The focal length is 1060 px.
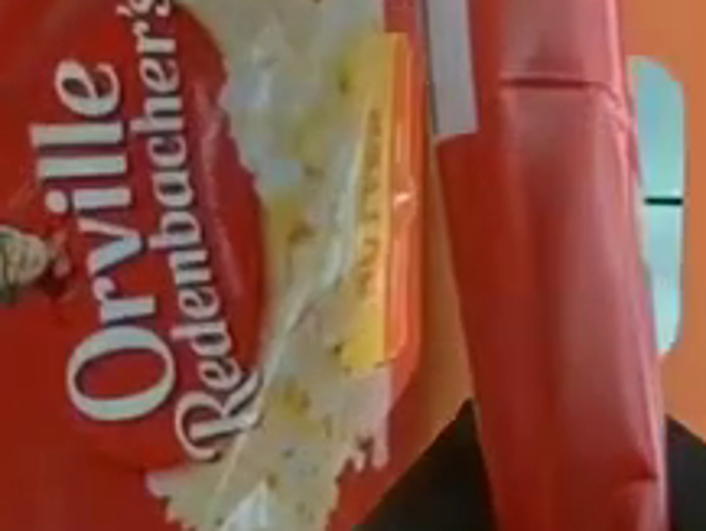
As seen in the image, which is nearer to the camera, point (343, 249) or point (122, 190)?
point (122, 190)

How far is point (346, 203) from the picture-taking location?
0.551 feet

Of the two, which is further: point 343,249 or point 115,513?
point 343,249

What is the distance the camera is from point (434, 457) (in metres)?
0.09

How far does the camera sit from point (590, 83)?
0.236 feet

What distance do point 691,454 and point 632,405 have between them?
0.75 inches

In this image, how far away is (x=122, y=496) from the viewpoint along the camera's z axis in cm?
14.6

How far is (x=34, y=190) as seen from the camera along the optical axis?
0.432ft

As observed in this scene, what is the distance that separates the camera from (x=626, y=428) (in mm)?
71

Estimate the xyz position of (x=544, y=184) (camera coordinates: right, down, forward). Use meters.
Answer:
(0.013, -0.006, 0.071)

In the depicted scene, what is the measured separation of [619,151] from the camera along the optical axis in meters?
0.07

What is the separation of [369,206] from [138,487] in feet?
0.19

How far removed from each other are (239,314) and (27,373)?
0.03 metres

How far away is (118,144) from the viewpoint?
137 mm

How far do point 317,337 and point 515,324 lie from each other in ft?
0.31

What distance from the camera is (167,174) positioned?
0.14 metres

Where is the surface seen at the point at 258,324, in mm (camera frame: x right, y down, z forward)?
(-13, 9, 157)

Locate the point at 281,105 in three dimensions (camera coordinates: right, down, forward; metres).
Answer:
(-0.010, -0.023, 0.155)

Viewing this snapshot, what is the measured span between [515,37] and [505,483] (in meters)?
0.03

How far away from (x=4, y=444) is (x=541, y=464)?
8.4 cm
